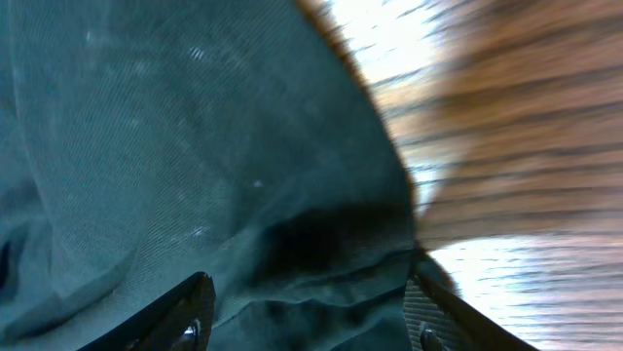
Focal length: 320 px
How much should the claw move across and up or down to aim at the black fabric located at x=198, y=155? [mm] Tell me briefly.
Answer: 37mm left and 33mm up.
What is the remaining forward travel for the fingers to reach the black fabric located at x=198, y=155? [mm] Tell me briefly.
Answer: That'd be 27mm.
